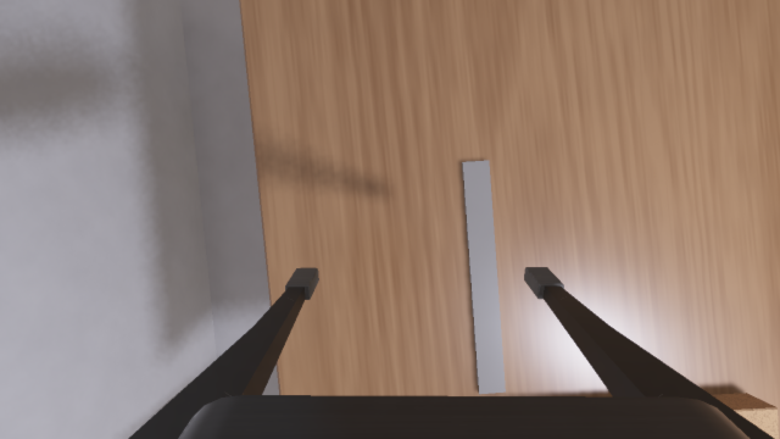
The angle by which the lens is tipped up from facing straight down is 1 degree.
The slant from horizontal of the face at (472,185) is 0 degrees.
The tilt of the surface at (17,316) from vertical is 0 degrees.
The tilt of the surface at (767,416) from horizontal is 1 degree.
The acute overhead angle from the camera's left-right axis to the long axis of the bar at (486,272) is 86 degrees.
